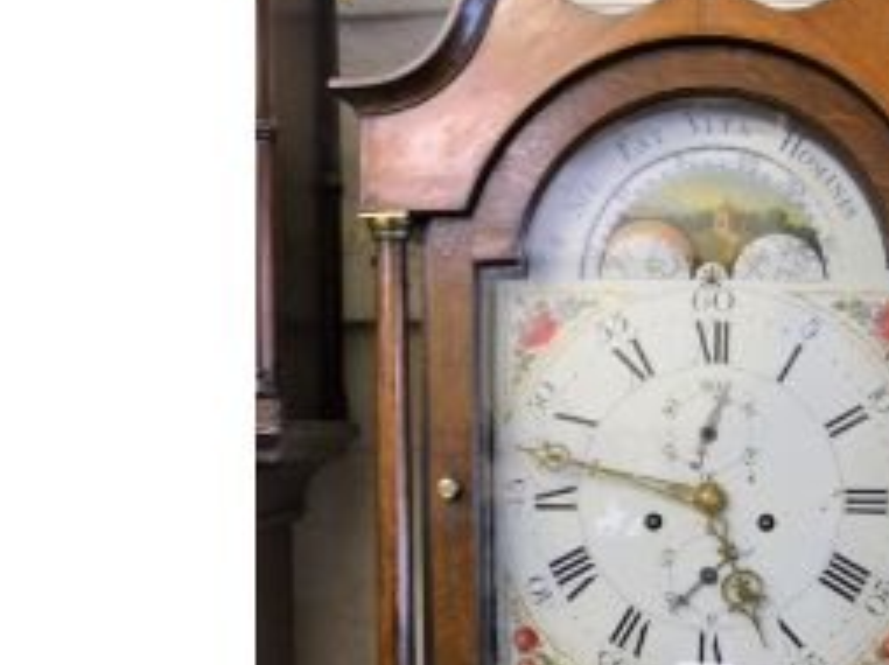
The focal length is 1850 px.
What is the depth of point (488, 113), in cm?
142.2
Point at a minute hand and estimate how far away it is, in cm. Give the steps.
Location: (656, 484)
Edge pixels: (523, 449), (722, 502)
Apparent size = sqrt((722 - 523)^2 + (502 - 449)^2) = 206 px
True size: about 16.0 cm
Depth = focal length * true size / apparent size = 1850 * 16.0 / 206 = 143.7 cm
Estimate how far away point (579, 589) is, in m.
1.455
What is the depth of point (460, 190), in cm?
142.7
